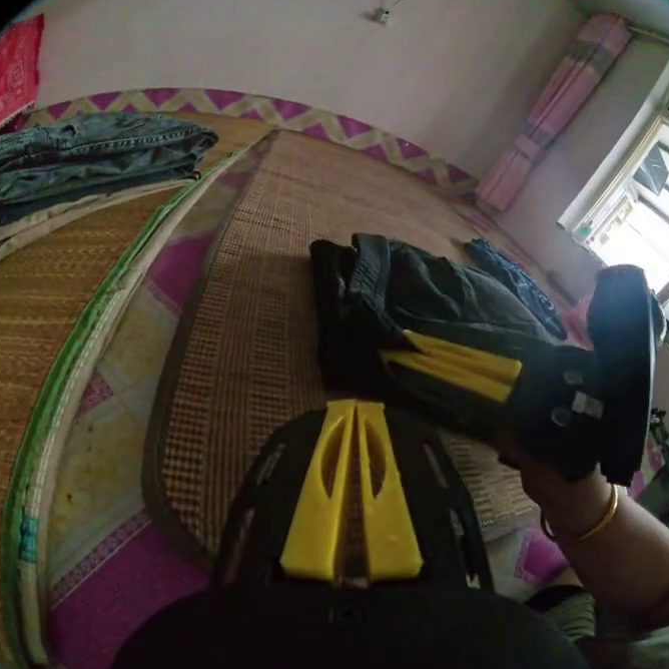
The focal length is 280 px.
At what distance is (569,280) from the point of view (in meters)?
1.484

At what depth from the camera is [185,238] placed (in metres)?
0.447

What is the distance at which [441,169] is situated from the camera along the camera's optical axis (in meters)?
2.211

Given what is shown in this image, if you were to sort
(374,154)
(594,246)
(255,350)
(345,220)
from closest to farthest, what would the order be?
(255,350) → (345,220) → (594,246) → (374,154)

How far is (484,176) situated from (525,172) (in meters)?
0.459

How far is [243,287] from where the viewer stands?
38.0 cm

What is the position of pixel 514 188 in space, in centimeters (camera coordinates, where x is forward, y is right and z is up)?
(190.7, 138.8, 126.3)

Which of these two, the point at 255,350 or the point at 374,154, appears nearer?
the point at 255,350

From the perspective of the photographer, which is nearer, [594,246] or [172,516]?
[172,516]

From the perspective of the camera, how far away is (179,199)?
19.38 inches

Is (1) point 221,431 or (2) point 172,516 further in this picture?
(1) point 221,431

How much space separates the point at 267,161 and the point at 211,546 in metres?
1.081

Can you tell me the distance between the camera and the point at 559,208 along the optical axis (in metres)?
1.587

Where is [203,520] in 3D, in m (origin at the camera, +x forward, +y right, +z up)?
(0.167, -0.101, -0.130)

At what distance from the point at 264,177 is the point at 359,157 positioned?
123.8 cm

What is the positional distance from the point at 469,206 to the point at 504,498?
2.353 metres

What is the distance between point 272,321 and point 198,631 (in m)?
0.333

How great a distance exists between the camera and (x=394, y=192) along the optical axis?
121.0 centimetres

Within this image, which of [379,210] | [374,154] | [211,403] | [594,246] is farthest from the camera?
[374,154]

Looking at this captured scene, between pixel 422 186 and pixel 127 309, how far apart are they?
189.7 cm

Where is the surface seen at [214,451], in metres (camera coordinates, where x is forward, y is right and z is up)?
(0.215, -0.103, -0.093)

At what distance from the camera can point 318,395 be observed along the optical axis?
0.298m

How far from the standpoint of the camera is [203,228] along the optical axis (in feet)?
1.585
